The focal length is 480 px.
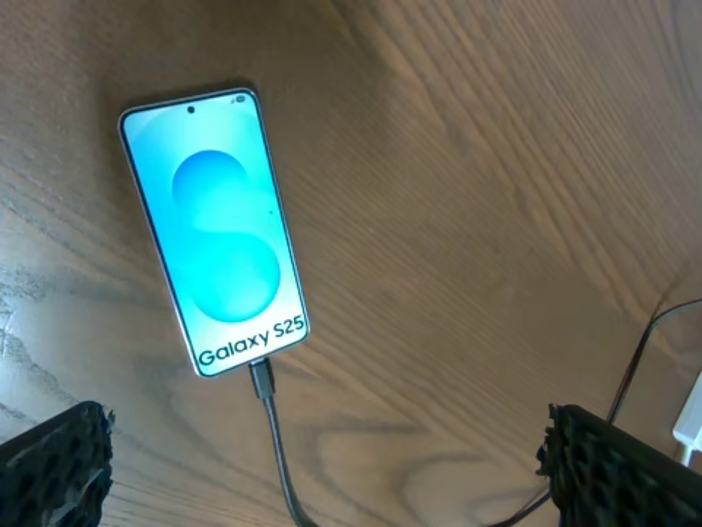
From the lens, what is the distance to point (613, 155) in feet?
1.377

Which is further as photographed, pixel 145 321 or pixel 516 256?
pixel 516 256

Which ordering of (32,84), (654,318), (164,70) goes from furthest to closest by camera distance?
(654,318), (164,70), (32,84)

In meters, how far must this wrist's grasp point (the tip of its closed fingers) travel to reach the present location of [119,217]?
0.180

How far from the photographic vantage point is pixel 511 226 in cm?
37.2

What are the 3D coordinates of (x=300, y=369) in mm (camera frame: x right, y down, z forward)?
(-32, 67, 298)

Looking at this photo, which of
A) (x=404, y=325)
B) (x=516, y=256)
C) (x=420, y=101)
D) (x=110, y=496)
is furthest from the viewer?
(x=516, y=256)

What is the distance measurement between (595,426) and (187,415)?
0.234 meters

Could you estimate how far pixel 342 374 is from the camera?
1.037 feet

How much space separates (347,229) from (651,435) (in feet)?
1.586

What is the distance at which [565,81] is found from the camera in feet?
1.220

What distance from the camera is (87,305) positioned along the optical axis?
22.7cm

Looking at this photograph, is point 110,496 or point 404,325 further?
point 404,325

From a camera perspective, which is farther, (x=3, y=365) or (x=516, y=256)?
(x=516, y=256)

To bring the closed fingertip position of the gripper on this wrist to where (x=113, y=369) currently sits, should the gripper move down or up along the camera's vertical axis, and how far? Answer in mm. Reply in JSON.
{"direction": "down", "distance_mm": 21}

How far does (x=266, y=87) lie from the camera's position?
0.831ft

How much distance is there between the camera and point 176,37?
0.740 feet

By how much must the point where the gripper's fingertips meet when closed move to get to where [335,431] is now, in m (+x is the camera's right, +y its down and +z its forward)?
(-0.005, 0.080, 0.227)

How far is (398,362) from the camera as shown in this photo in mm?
339

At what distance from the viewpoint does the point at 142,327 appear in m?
0.243

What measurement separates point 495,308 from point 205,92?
0.869 feet

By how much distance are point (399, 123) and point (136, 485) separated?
0.865 feet

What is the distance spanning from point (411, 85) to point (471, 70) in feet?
0.169

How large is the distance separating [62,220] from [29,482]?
17.7 cm

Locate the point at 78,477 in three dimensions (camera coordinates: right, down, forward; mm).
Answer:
(-50, 39, 84)

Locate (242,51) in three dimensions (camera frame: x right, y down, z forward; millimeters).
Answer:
(-57, -110, 243)

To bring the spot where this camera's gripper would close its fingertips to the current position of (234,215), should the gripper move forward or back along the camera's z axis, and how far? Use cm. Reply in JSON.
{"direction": "forward", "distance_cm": 15.4}
